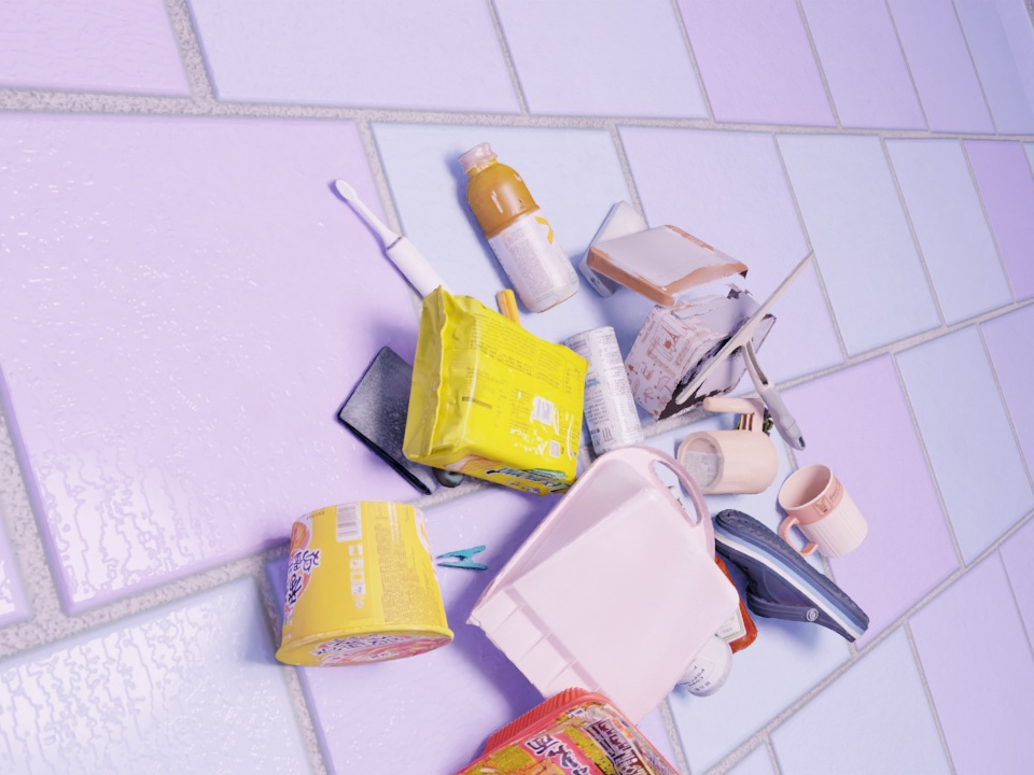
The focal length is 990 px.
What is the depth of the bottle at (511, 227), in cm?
107.6
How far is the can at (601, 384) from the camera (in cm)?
111.9
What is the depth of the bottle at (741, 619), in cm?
116.2
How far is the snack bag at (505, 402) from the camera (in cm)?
95.7
